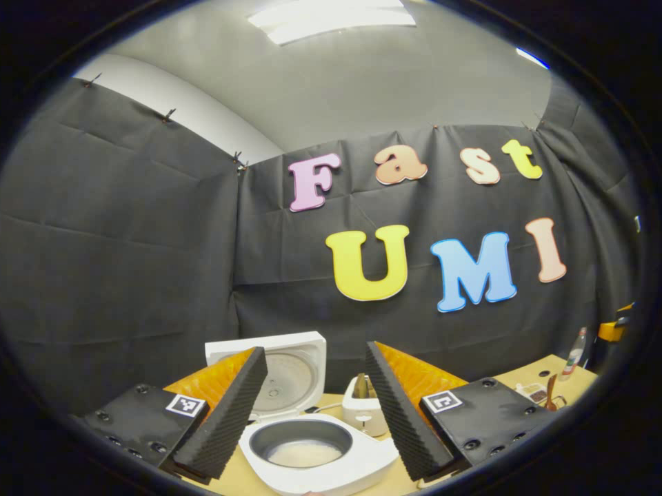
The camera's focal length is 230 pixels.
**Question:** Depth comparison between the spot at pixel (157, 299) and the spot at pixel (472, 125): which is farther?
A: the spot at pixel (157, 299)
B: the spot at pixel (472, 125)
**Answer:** B: the spot at pixel (472, 125)

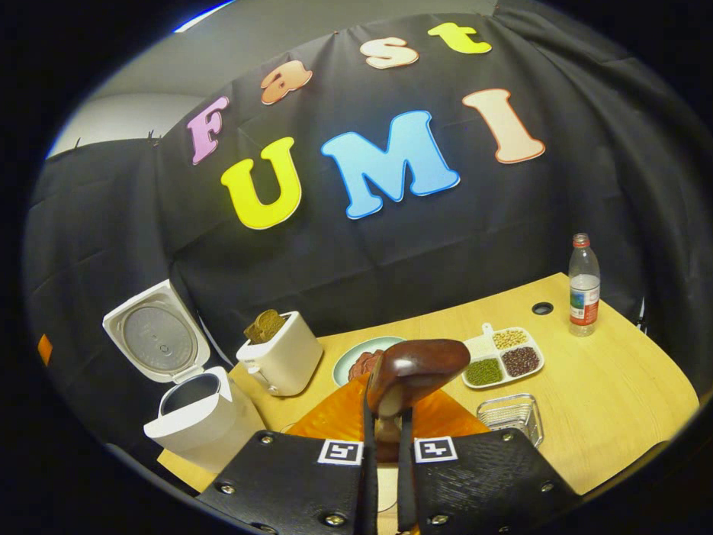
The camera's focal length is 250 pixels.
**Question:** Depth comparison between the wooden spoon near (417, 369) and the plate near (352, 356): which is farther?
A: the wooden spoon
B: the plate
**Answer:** B: the plate

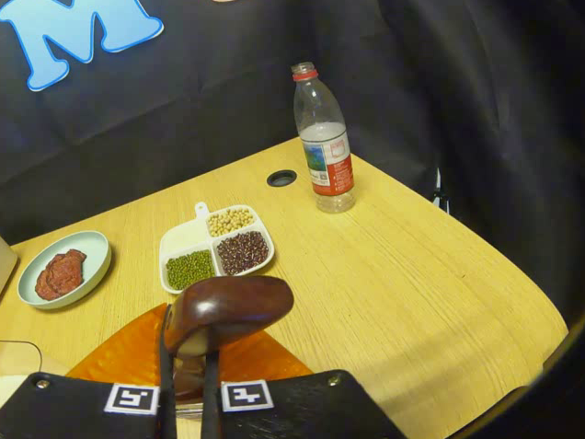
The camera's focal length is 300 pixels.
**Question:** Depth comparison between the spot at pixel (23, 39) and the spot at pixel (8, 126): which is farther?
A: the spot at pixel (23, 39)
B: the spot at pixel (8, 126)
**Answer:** B: the spot at pixel (8, 126)

